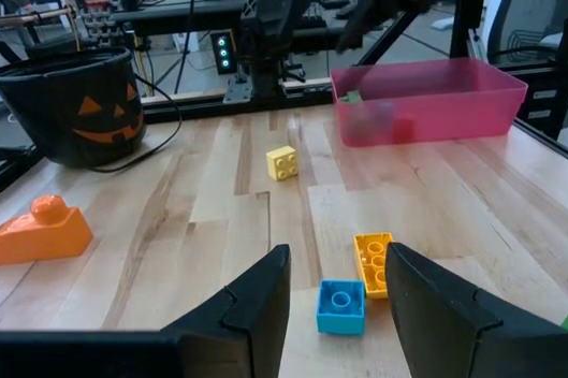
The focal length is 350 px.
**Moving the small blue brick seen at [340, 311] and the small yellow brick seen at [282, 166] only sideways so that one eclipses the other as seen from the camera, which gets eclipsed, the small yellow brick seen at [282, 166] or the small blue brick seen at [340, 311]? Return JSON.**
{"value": "the small yellow brick"}

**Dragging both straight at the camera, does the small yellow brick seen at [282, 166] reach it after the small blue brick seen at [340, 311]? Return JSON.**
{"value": "yes"}

